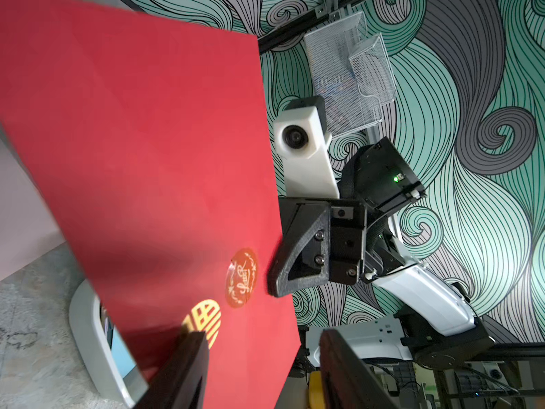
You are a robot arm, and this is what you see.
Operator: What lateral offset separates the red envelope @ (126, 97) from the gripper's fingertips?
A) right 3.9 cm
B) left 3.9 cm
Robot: B)
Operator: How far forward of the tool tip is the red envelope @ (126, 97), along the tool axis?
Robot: 1.0 cm.
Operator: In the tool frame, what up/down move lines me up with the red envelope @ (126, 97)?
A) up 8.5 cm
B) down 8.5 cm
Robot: A)
